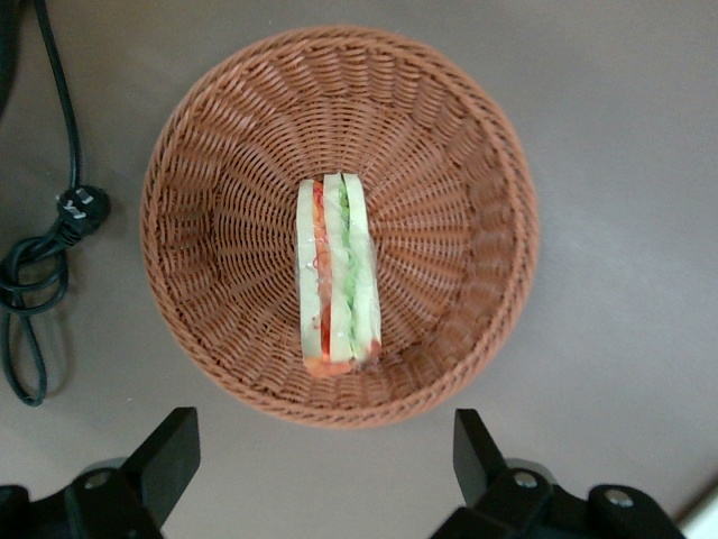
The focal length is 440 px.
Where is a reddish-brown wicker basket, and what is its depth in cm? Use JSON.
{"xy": [224, 157], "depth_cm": 35.5}
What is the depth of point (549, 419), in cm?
37.6
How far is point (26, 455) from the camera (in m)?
0.44
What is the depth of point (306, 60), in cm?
31.1
